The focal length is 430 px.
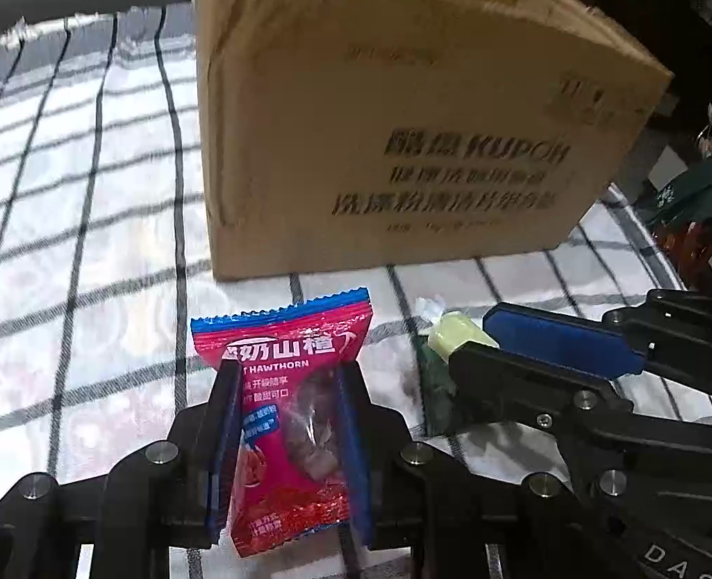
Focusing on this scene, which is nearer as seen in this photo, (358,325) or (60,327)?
(358,325)

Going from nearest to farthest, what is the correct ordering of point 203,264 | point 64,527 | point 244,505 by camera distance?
point 64,527 < point 244,505 < point 203,264

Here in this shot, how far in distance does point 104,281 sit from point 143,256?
0.084 ft

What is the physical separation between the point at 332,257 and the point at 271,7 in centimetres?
13.1

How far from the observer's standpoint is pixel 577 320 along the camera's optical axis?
0.427 ft

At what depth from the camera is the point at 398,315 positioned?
221 mm

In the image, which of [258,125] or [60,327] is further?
[60,327]

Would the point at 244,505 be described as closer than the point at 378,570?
Yes

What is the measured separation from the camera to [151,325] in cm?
18.5

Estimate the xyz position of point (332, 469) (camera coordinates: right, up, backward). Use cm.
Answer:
(-0.5, -5.0, -11.2)

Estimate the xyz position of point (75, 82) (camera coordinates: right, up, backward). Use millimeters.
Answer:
(-250, 189, -294)

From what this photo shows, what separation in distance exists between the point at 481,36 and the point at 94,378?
20.8 cm

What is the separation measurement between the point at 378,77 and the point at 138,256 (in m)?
0.154

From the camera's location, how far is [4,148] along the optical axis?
229mm

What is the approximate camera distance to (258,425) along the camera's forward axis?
0.111 m

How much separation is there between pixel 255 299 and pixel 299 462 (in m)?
0.111

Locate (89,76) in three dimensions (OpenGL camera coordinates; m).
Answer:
(-0.241, 0.198, -0.302)

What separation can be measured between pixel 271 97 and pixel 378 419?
101 mm

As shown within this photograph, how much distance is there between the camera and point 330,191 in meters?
0.171

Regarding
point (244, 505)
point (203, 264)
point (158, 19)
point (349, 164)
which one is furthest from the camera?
point (158, 19)

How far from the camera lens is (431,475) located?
7.5 cm

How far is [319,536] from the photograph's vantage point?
0.492 feet

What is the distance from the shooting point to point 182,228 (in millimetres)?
222
